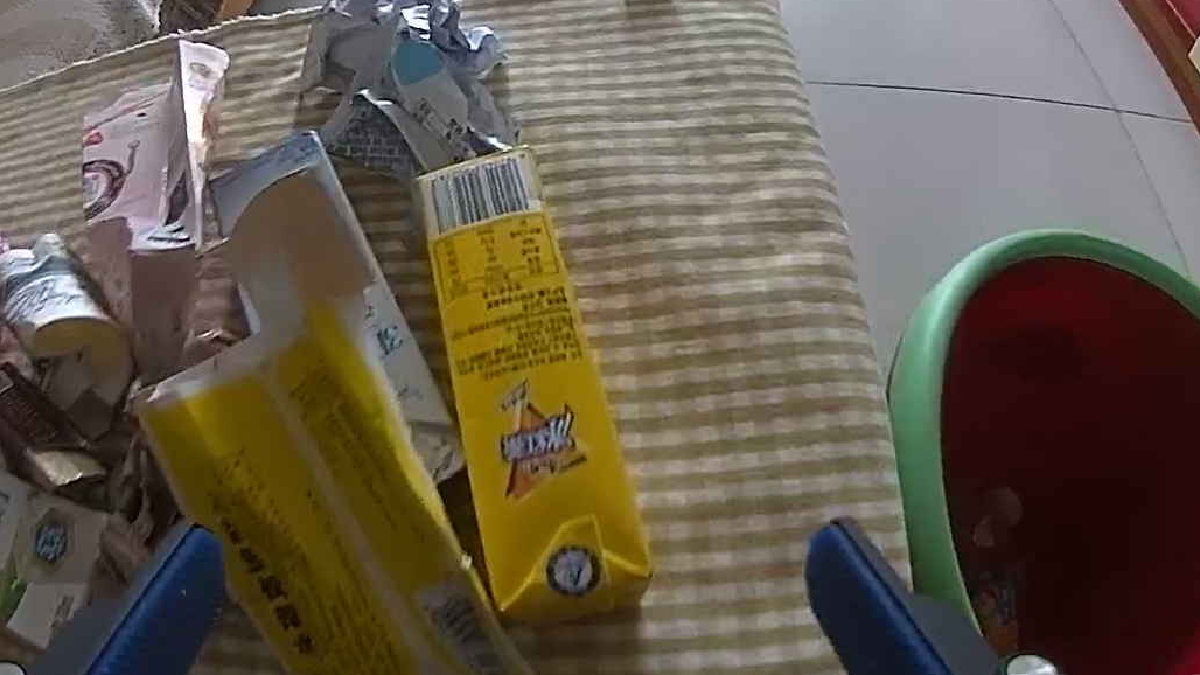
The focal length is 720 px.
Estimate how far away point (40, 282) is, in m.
0.222
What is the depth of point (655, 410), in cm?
23.0
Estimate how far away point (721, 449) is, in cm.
21.9
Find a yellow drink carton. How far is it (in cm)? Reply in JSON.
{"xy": [551, 488], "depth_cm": 16.5}
